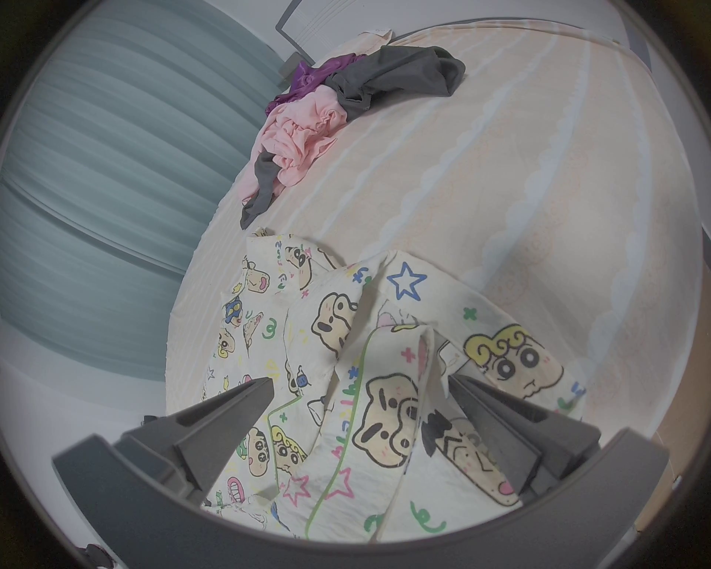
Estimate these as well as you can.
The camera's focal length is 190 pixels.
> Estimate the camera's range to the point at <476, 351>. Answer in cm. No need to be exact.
8 cm.
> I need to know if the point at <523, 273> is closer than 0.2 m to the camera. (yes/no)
Yes.
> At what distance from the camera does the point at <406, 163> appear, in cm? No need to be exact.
16 cm.
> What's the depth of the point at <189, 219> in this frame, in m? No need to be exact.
1.07 m.
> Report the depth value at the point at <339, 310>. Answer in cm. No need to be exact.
12 cm.
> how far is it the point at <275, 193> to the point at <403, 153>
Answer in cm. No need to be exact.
25 cm.
